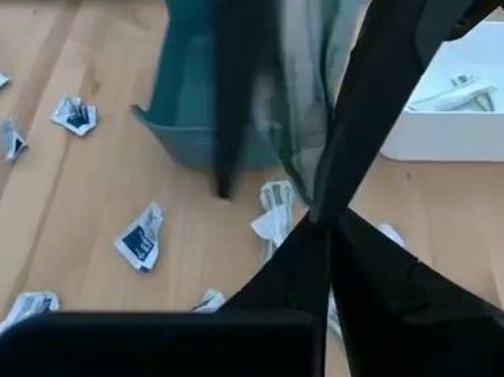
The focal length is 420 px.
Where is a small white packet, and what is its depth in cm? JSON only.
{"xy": [135, 242], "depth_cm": 34.6}
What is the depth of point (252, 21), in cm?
8.7
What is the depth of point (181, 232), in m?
0.36
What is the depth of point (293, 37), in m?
0.10
